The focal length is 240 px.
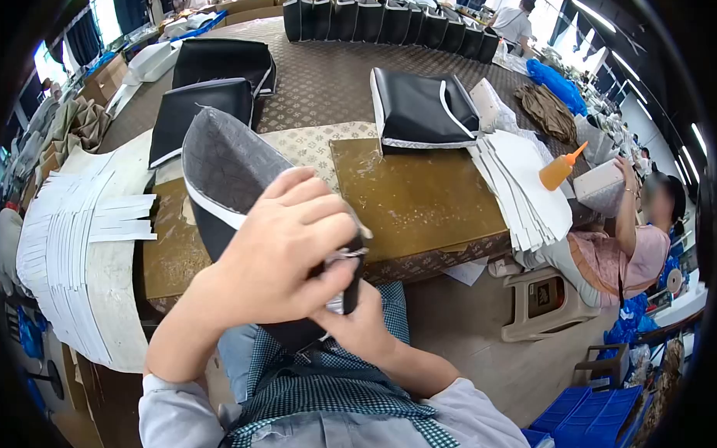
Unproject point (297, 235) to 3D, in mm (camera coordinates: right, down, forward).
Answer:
(-36, 7, 135)

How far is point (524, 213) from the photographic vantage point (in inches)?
20.17

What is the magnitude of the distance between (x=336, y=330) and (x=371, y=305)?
4.7 centimetres

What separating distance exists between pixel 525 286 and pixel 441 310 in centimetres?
53.1

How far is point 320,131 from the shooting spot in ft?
1.922

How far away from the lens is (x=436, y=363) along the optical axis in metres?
0.281

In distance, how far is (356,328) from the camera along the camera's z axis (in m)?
0.239

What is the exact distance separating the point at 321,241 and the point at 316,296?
4.4 cm

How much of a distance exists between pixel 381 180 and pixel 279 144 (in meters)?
0.273

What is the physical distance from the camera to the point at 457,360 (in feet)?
3.645

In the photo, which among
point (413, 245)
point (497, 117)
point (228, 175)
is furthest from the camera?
point (497, 117)

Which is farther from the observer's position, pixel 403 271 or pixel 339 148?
pixel 339 148

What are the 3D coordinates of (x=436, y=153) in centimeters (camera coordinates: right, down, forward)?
(21.3, -19.2, 60.3)

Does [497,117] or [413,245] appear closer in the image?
[413,245]

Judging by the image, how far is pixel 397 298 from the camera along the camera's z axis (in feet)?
1.947

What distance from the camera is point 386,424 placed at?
0.193 meters

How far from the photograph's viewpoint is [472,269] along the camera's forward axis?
111.7cm

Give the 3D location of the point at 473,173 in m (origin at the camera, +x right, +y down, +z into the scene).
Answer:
(0.321, -0.141, 0.594)

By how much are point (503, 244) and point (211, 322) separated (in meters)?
0.644

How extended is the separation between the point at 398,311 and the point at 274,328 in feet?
1.032

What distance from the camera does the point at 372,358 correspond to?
24.3cm

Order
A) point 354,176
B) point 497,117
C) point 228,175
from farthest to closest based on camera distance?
point 497,117 > point 354,176 > point 228,175
